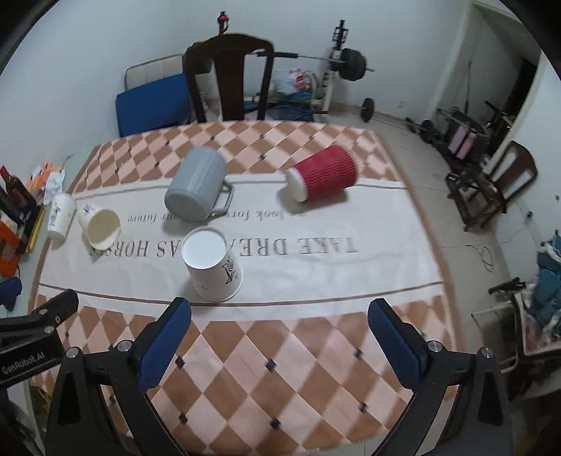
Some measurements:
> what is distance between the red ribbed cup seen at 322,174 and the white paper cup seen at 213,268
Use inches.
Roughly 8.7 inches
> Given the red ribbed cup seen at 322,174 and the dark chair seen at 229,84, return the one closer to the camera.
The red ribbed cup
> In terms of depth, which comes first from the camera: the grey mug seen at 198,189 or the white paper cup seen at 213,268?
The white paper cup
